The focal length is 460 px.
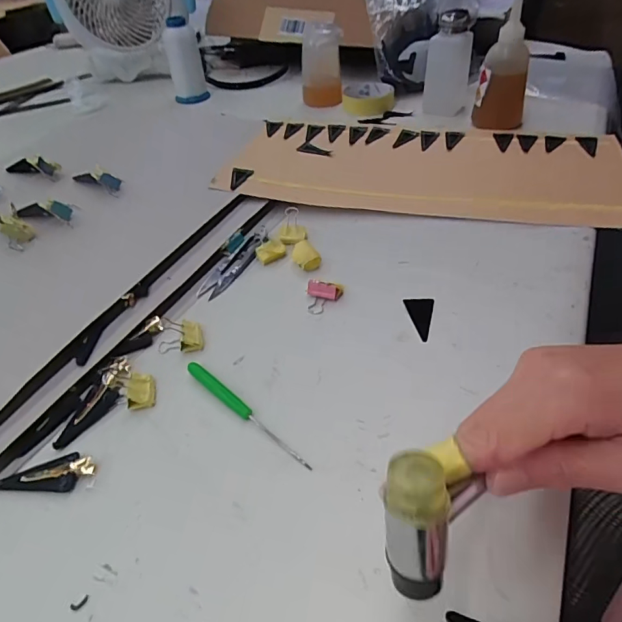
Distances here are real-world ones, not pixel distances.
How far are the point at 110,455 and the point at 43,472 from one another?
0.039 m

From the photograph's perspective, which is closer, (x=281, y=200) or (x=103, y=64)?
(x=281, y=200)

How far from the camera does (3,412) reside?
310 millimetres

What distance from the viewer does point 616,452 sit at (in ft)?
0.622

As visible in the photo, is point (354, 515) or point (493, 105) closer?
point (354, 515)

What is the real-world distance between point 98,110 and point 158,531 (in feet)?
2.564

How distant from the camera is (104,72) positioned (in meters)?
0.884

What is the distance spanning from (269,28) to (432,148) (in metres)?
0.439

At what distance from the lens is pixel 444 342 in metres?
0.347

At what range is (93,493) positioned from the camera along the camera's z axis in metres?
0.277

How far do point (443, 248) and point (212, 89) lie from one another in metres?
0.600

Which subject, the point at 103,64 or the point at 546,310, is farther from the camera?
the point at 103,64

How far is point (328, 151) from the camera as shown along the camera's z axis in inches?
22.92

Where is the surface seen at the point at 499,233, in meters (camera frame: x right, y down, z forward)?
(0.183, -0.075, 0.448)

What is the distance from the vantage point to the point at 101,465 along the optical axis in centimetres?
29.0

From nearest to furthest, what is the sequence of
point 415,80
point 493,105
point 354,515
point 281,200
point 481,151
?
point 354,515 → point 281,200 → point 481,151 → point 493,105 → point 415,80

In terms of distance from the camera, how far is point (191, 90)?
2.657 ft

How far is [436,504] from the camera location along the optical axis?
0.168 metres

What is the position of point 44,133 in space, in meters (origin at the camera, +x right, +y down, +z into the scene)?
(-0.461, -0.308, 0.797)

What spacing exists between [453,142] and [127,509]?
537 mm

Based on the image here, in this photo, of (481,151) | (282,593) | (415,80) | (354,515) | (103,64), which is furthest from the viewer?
(103,64)

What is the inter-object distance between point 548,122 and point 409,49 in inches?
10.00

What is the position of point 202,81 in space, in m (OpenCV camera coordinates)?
(-0.193, -0.407, 0.816)
